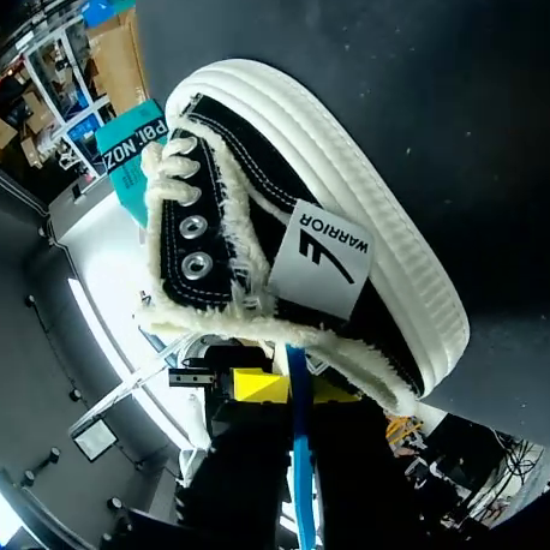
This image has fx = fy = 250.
Q1. Which should a helper touch first if told to work through the objects from right to left in this photo, the shoe @ x=257, y=147 or the shoebox @ x=120, y=141? Answer in JSON.
A1. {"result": "the shoe"}

Q2. If the camera were focused on the shoebox @ x=120, y=141, would switching to the shoe @ x=257, y=147 mean focusing farther away? Answer in JSON.
A2. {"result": "no"}

Q3. Consider two claims. First: the shoebox @ x=120, y=141 is farther from the lens than the white label @ x=323, y=258. Second: the white label @ x=323, y=258 is farther from the lens than the shoebox @ x=120, y=141. Which one is wrong, the second claim or the first claim? Answer in JSON.
A3. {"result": "the second claim"}

Q4. If you pull the shoebox @ x=120, y=141 toward the centre of the photo, on which side of it are you, left or right? Answer in JSON.
A4. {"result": "right"}

